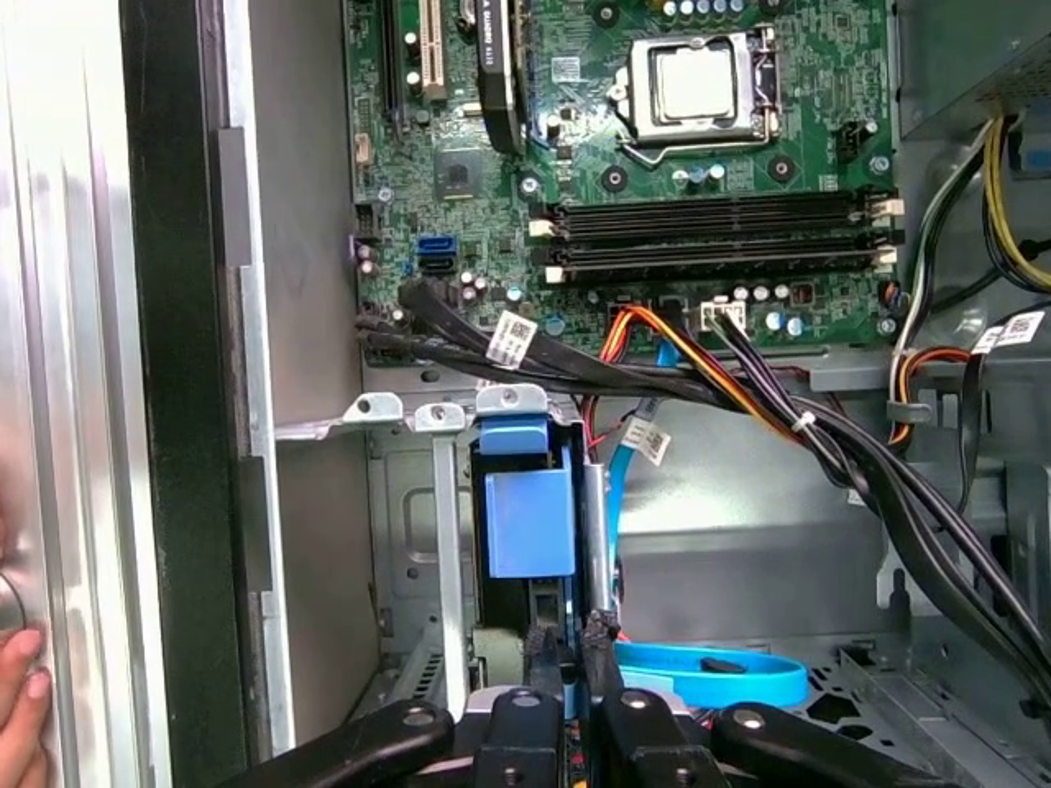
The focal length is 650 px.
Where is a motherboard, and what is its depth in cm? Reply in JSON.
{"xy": [570, 160], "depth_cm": 29.3}
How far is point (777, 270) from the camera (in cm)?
28.3
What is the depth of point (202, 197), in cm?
14.3
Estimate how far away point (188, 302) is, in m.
0.14
